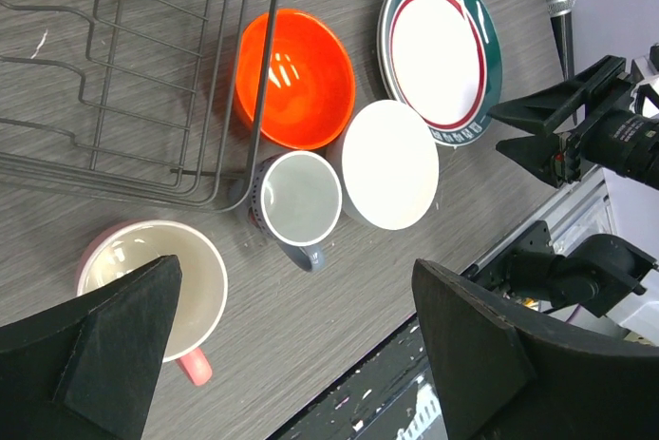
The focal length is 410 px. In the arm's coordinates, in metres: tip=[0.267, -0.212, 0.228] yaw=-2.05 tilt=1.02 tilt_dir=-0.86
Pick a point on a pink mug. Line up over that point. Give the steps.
Pink mug: at (135, 252)
Where the gripper would land: (197, 250)
Gap right in the picture ≈ -0.028 m
Gap up in the picture ≈ -0.002 m
Picture right, in the arm's axes = (cos(yaw), sin(yaw)) = (cos(-2.05), sin(-2.05)) = (-0.461, -0.887)
Picture up, in the arm's axes = (-sin(yaw), cos(yaw)) = (0.887, -0.461)
Move = gap right · picture right + gap up · picture up = -0.028 · (-0.461, -0.887) + (-0.002) · (0.887, -0.461) = (0.011, 0.026) m
New position = tip + move = (0.267, -0.212) + (0.011, 0.026) = (0.278, -0.186) m
Length of the move = √(0.011² + 0.026²) = 0.028 m
Lined up before moving (within 0.02 m)? 0.028 ≥ 0.02, so no
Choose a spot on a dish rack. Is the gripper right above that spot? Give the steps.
Dish rack: at (65, 98)
Where the gripper would land: (197, 250)
Gap right in the picture ≈ -0.071 m
Gap up in the picture ≈ 0.108 m
Picture right, in the arm's axes = (cos(yaw), sin(yaw)) = (cos(-2.05), sin(-2.05)) = (-0.461, -0.887)
Picture up, in the arm's axes = (-sin(yaw), cos(yaw)) = (0.887, -0.461)
Move = gap right · picture right + gap up · picture up = -0.071 · (-0.461, -0.887) + 0.108 · (0.887, -0.461) = (0.129, 0.013) m
New position = tip + move = (0.267, -0.212) + (0.129, 0.013) = (0.396, -0.199) m
Length of the move = √(0.129² + 0.013²) = 0.130 m
Lined up (within 0.02 m)? 0.130 ≥ 0.02, so no
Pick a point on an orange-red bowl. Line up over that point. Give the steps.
Orange-red bowl: at (311, 76)
Where the gripper would land: (197, 250)
Gap right in the picture ≈ 0.118 m
Gap up in the picture ≈ 0.148 m
Picture right, in the arm's axes = (cos(yaw), sin(yaw)) = (cos(-2.05), sin(-2.05)) = (-0.461, -0.887)
Picture up, in the arm's axes = (-sin(yaw), cos(yaw)) = (0.887, -0.461)
Move = gap right · picture right + gap up · picture up = 0.118 · (-0.461, -0.887) + 0.148 · (0.887, -0.461) = (0.077, -0.173) m
New position = tip + move = (0.267, -0.212) + (0.077, -0.173) = (0.344, -0.385) m
Length of the move = √(0.077² + (-0.173)²) = 0.189 m
Lined up before moving (within 0.02 m)? 0.189 ≥ 0.02, so no
